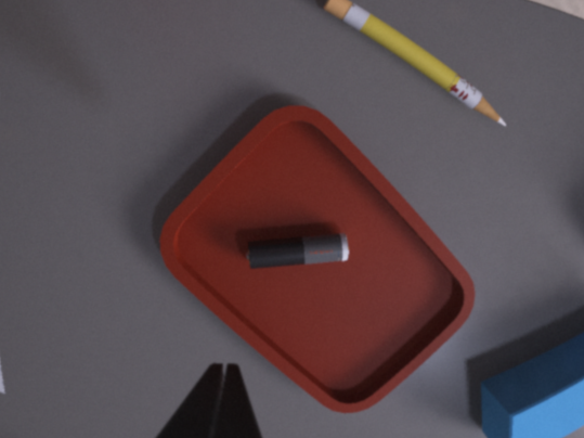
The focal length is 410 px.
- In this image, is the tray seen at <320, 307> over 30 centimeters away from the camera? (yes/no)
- no
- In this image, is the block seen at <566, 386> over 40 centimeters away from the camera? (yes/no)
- no
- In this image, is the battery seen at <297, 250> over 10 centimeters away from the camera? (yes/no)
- yes
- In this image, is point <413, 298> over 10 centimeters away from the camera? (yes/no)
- yes
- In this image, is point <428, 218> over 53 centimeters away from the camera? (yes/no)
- no
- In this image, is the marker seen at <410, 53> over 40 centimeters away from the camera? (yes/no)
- no
